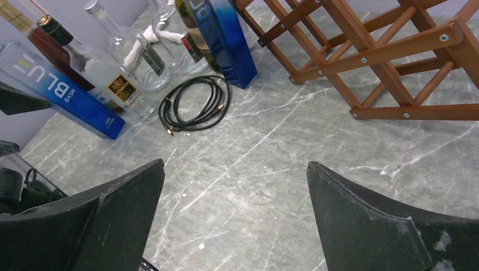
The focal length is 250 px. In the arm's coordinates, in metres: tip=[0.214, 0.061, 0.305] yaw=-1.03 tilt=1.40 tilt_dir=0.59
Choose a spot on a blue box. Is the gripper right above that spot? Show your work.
Blue box: pixel (215, 17)
Spot straight below the gripper: (297, 234)
Gap right in the image ≈ -0.090 m
Gap up in the image ≈ 0.361 m
Image right, in the arm's axes = (cos(yaw), sin(yaw)) = (cos(-1.03), sin(-1.03)) = (0.515, -0.857)
Image up, in the arm's axes = (-sin(yaw), cos(yaw)) = (0.857, 0.515)
Move = gap right × image right + gap up × image up = -0.090 × (0.515, -0.857) + 0.361 × (0.857, 0.515) = (0.263, 0.263) m
Target = tip + move = (0.214, 0.061) + (0.263, 0.263) = (0.477, 0.324) m
Length of the move = √(0.263² + 0.263²) = 0.372 m
Lined up (within 0.02 m)? 0.372 ≥ 0.02, so no
